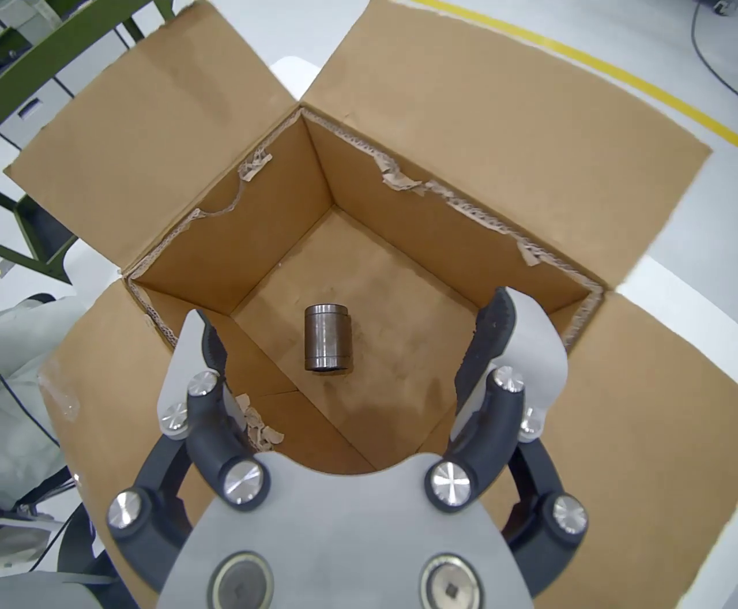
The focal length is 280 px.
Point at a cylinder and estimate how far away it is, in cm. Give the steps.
Location: (327, 337)
Edge pixels: (303, 339), (352, 338)
Size in the image = √((352 - 303)² + (339 - 338)²) = 49 px
Physical size ≈ 5.3 cm
Depth = focal length × physical size / size in the image = 280 × 5.3 / 49 = 30.3 cm
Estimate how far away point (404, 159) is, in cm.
21.9
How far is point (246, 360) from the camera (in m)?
0.287
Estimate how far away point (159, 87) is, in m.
0.218
